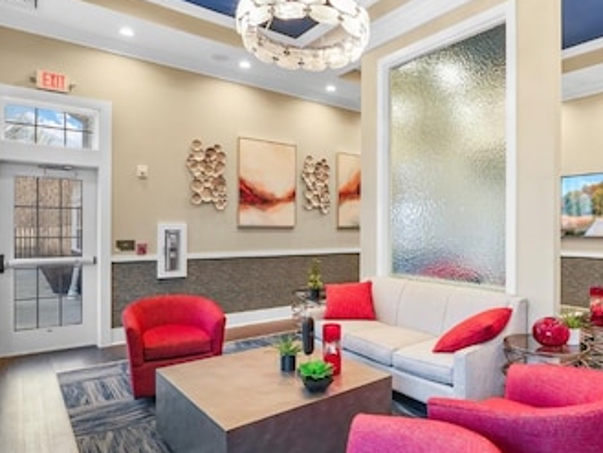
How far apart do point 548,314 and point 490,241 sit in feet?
2.54

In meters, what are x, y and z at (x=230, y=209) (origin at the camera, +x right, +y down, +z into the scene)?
(-0.85, -0.21, 6.23)

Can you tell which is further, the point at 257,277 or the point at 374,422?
the point at 257,277

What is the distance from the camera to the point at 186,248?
5.91 meters

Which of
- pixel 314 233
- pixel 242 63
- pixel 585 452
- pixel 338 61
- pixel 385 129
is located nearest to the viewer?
pixel 585 452

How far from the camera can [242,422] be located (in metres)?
2.23

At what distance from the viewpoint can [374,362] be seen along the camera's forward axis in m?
3.63

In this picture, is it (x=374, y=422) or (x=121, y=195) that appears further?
(x=121, y=195)

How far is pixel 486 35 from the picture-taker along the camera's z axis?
3886mm

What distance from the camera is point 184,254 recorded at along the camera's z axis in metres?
5.88

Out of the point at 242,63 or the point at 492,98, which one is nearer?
the point at 492,98

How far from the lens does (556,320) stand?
2743 millimetres

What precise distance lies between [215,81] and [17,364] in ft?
12.2

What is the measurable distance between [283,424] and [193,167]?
4.13 meters

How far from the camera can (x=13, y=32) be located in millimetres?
5058

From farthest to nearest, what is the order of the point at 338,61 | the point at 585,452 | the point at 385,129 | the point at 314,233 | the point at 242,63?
1. the point at 314,233
2. the point at 242,63
3. the point at 385,129
4. the point at 338,61
5. the point at 585,452

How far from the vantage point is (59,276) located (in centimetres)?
527

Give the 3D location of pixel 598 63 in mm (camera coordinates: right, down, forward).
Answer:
(3663, -2005, 5454)

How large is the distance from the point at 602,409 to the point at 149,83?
548cm

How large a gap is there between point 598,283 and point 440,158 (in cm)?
348

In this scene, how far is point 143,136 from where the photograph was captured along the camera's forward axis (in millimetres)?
5646

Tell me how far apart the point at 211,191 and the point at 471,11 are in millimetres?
3582

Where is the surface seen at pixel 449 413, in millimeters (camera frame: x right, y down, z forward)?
(565, 702, 1717)
